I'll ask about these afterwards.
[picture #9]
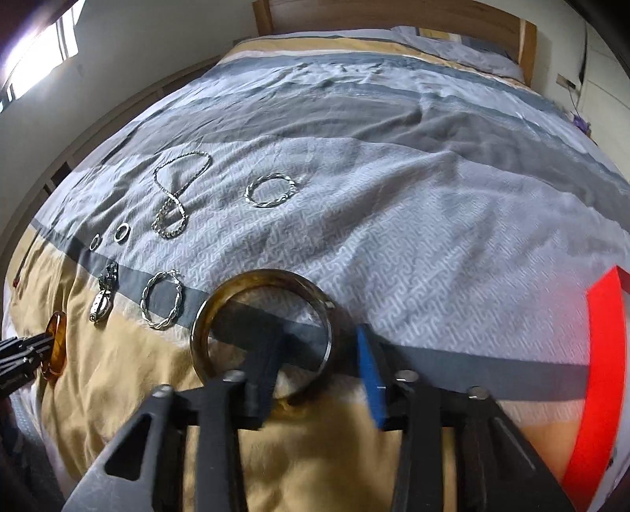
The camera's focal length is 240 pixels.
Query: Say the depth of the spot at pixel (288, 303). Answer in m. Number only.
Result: 0.123
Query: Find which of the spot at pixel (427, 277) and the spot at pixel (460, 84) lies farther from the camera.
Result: spot at pixel (460, 84)
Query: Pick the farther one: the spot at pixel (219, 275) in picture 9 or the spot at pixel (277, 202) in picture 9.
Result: spot at pixel (277, 202) in picture 9
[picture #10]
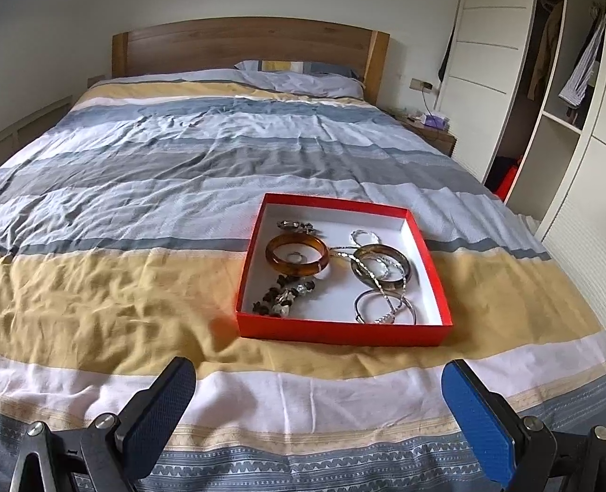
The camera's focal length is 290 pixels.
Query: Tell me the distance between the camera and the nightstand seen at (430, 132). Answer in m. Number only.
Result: 1.622
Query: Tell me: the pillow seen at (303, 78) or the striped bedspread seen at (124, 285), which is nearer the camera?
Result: striped bedspread
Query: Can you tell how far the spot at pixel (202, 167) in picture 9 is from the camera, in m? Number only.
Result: 0.215
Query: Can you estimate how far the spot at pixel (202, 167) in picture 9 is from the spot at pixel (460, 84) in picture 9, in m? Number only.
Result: 0.610
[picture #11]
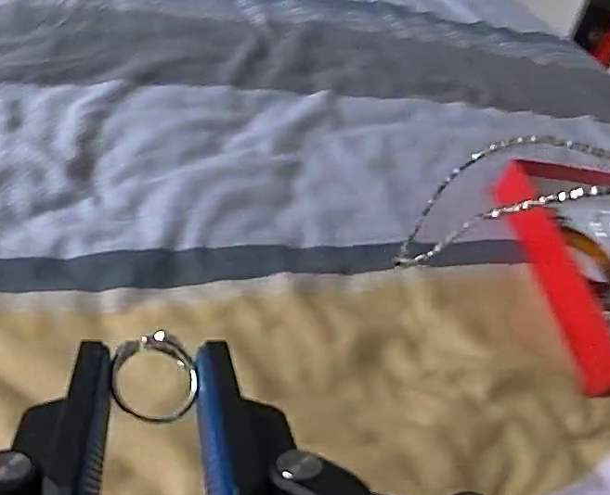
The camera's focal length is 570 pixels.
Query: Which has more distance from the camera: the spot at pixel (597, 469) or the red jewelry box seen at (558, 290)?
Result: red jewelry box seen at (558, 290)
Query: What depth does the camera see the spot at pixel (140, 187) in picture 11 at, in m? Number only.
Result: 0.342
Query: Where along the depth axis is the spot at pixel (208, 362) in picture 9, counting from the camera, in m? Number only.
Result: 0.105
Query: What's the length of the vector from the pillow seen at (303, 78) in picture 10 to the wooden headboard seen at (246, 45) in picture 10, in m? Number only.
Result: 0.484
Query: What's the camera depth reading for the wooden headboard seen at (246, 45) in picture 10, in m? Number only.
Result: 1.486
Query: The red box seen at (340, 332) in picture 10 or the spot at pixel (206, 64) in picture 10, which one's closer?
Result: red box seen at (340, 332) in picture 10
